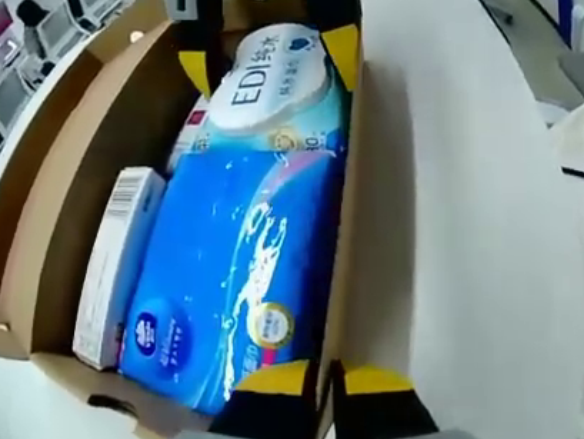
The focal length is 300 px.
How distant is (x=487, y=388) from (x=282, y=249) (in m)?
0.142

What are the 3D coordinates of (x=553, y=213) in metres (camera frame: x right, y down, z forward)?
(0.183, -0.007, 0.153)

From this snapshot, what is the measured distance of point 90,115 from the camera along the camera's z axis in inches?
7.37

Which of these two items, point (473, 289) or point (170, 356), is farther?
point (473, 289)

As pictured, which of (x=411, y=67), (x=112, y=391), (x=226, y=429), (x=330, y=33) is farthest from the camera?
(x=411, y=67)

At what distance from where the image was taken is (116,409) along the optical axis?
3.69 inches

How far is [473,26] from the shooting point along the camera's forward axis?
0.821 feet

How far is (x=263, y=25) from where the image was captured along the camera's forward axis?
221 millimetres

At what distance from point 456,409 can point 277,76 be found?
0.223 metres

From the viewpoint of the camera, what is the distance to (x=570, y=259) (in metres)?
0.137

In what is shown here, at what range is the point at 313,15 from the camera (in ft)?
0.466

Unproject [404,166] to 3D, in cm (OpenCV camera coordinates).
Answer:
(7.8, -3.7, 19.7)

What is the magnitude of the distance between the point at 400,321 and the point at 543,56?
189.6 cm

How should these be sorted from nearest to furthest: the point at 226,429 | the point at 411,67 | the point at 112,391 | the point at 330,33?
1. the point at 226,429
2. the point at 112,391
3. the point at 330,33
4. the point at 411,67

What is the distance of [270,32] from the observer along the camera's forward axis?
0.200 metres

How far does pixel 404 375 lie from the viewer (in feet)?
0.471

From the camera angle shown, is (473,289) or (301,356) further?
(473,289)

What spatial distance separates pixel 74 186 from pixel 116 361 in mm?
102

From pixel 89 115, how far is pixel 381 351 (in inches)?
10.56

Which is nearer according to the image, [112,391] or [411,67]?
[112,391]

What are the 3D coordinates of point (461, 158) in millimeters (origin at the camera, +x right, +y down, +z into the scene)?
(121, -46, 189)

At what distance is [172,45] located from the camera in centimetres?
21.1

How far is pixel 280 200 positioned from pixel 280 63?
99mm
